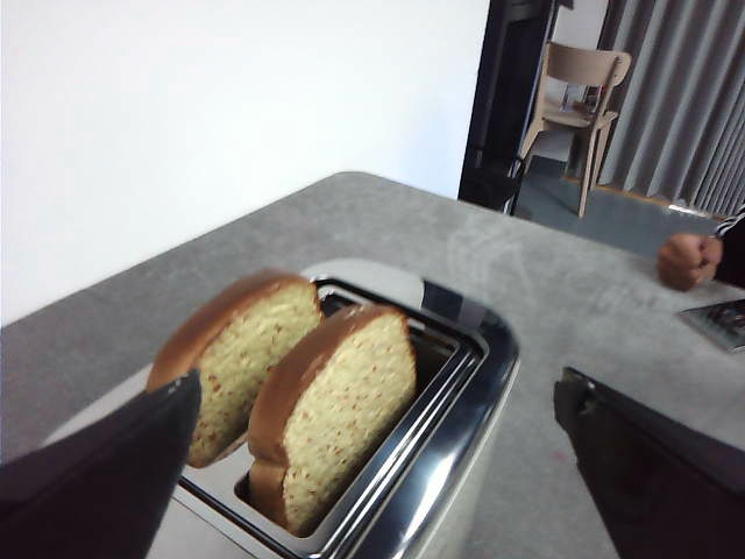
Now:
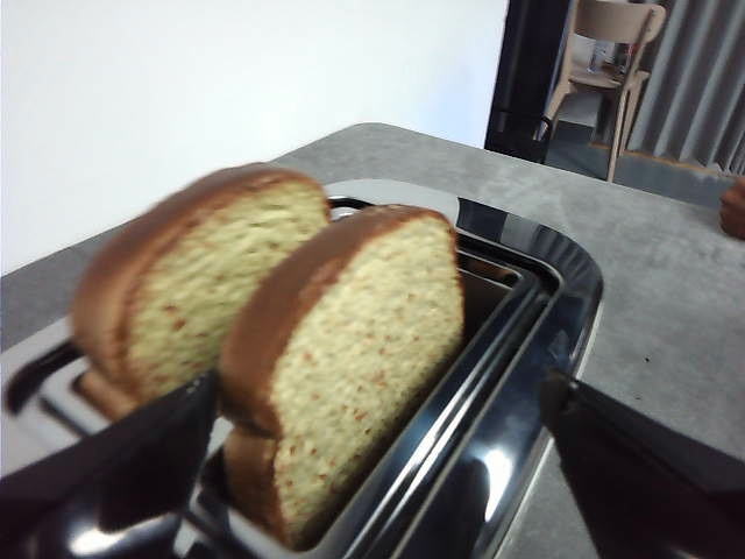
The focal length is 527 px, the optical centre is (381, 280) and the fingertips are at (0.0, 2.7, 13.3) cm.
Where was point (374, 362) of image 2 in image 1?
[349, 414]
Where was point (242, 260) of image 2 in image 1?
[258, 340]
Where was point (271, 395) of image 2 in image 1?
[283, 440]
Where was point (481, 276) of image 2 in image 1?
[430, 343]
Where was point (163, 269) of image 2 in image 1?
[210, 353]
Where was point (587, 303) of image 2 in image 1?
[503, 368]
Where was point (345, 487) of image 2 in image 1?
[328, 499]
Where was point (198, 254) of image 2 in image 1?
[231, 340]
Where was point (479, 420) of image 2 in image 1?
[419, 454]
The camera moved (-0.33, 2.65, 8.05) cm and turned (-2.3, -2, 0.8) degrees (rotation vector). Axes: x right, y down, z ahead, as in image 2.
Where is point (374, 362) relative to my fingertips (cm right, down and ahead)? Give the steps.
In image 1: (349, 414)
Lens distortion: small
Without the rotation = (349, 414) rotated by (2.3, 2, -0.8) degrees = (369, 392)
Disparity in y = 392 - 362 = 30 px
Pixels from centre = 392 - 280 = 112 px
Depth = (focal length * move down - pixels from centre * move ahead) / disparity = (527 * 2.65 - 112 * 8.05) / 30 = (1396.55 - 901.6) / 30 = 494.95 / 30 = 16.5 cm
Right of the camera = (x - centre x) * depth / focal length = (374 - 381) * 16.5 / 527 = -0.2 cm
Down from the camera = (y - centre y) * depth / focal length = (362 - 280) * 16.5 / 527 = 2.6 cm
From the fingertips = (right, down, depth) - fingertips = (-0.2, 2.6, 16.5) - (0.0, 2.7, 13.3) = (-0.2, -0.1, 3.2) cm
Between the fingers? no
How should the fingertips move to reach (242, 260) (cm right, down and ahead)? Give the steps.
In image 1: (258, 340)
Lens distortion: small
Without the rotation = (258, 340) rotated by (2.3, 2, -0.8) degrees = (278, 320)
Disparity in y = 320 - 260 = 60 px
Pixels from centre = 320 - 280 = 40 px
Depth = (focal length * move down - pixels from centre * move ahead) / disparity = (527 * 2.65 - 40 * 8.05) / 60 = (1396.55 - 322) / 60 = 1074.55 / 60 = 17.9 cm
Right of the camera = (x - centre x) * depth / focal length = (242 - 381) * 17.9 / 527 = -4.7 cm
Down from the camera = (y - centre y) * depth / focal length = (260 - 280) * 17.9 / 527 = -0.7 cm
From the fingertips = (right, down, depth) - fingertips = (-4.7, -0.7, 17.9) - (0.0, 2.7, 13.3) = (-4.7, -3.4, 4.6) cm
Between the fingers? no
